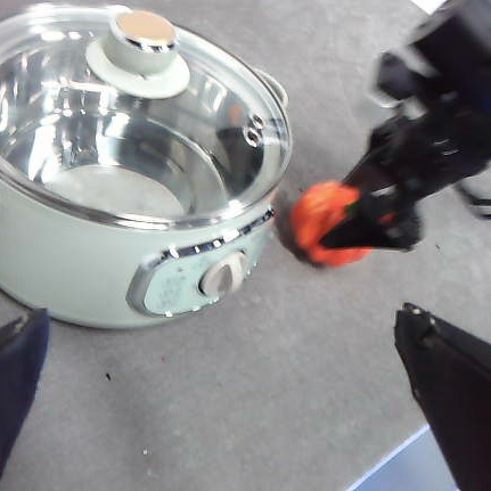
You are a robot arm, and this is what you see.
(1) What tool-frame translation puts the tip on the round green knob at <147, 38>?
Solution: 2.0 in left, 2.5 in up, 9.4 in forward.
